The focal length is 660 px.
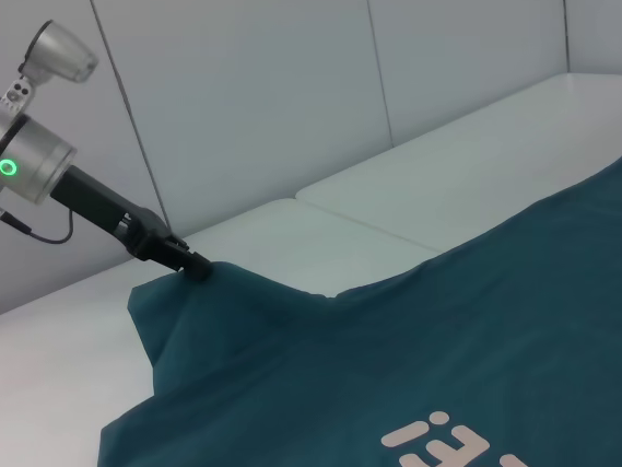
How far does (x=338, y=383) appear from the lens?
20.53 inches

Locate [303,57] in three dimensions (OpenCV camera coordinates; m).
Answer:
(-0.011, -0.252, 0.949)

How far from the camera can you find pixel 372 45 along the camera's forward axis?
1.001 m

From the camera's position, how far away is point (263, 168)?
967 mm

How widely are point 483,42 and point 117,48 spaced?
0.600m

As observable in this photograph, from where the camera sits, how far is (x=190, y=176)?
91.5 centimetres

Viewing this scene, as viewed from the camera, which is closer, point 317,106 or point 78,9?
point 78,9

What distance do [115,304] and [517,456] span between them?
0.504 metres

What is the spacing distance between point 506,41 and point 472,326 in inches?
28.53

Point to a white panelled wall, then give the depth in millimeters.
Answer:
(261, 88), 930 millimeters

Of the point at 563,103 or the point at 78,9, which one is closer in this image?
the point at 78,9

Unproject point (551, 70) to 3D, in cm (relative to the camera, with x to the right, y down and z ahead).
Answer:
(42.9, -29.1, 119.1)

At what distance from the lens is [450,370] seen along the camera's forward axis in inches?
19.97

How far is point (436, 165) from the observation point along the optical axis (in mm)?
933

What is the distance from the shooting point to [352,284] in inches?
26.60

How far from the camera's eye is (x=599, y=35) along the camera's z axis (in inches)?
43.97

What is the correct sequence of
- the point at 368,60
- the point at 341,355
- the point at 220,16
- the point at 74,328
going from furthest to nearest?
1. the point at 368,60
2. the point at 220,16
3. the point at 74,328
4. the point at 341,355

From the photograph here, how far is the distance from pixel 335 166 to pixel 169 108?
0.908 ft
